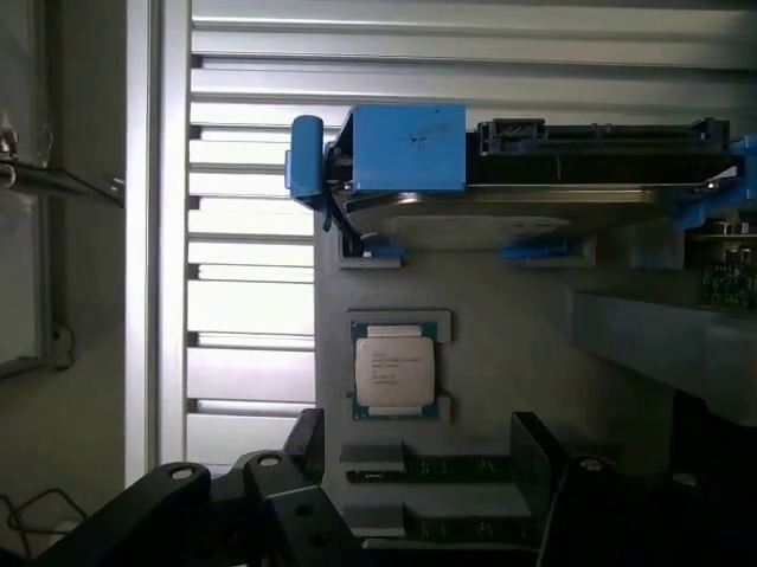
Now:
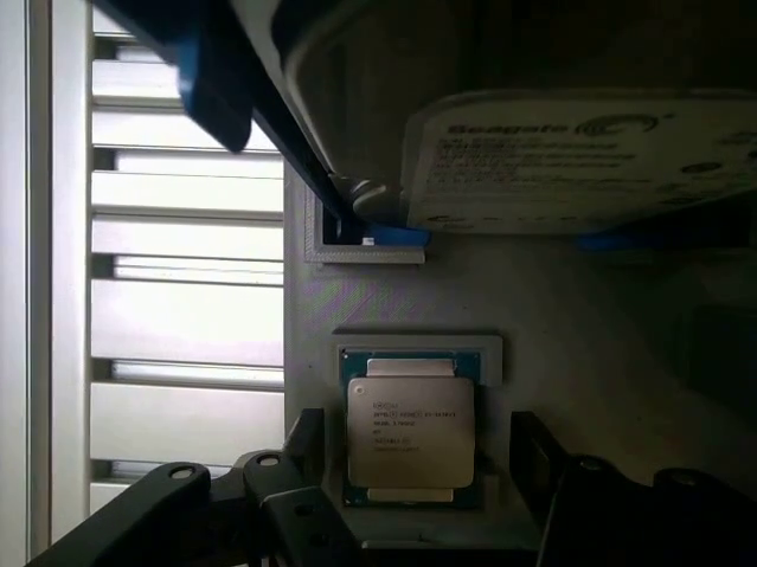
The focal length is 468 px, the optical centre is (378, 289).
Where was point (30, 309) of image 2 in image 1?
[147, 300]
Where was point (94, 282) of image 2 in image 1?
[189, 282]
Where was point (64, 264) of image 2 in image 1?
[169, 270]
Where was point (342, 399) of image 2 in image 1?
[352, 352]
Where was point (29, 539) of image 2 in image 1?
[146, 451]
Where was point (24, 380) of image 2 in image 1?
[143, 347]
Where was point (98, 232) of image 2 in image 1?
[193, 250]
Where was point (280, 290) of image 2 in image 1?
[311, 285]
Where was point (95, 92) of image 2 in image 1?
[191, 161]
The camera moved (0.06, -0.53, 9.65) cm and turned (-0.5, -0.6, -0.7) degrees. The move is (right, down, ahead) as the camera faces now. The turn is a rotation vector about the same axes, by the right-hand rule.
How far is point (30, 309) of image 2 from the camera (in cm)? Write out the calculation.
Match in image 1: (147, 300)
Lens distortion: small
Without the rotation = (147, 300) rotated by (0.5, 0.6, 0.7) degrees = (153, 293)
Parallax in x = 153 − 30 = 123 px
Pixels from centre = 153 − 378 = -225 px
Depth = (focal length × move right − pixels from centre × move ahead) ÷ parallax = (468 × 0.06 − (-225) × 9.65) ÷ 123 = (28.08 − (-2171.25)) ÷ 123 = 2199.33 ÷ 123 = 17.9 cm
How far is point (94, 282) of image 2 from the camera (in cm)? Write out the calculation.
Match in image 1: (189, 282)
Lens distortion: small
Without the rotation = (189, 282) rotated by (0.5, 0.6, 0.7) degrees = (195, 276)
Parallax in x = 195 − 94 = 101 px
Pixels from centre = 195 − 378 = -183 px
Depth = (focal length × move right − pixels from centre × move ahead) ÷ parallax = (468 × 0.06 − (-183) × 9.65) ÷ 101 = (28.08 − (-1765.95)) ÷ 101 = 1794.03 ÷ 101 = 17.8 cm
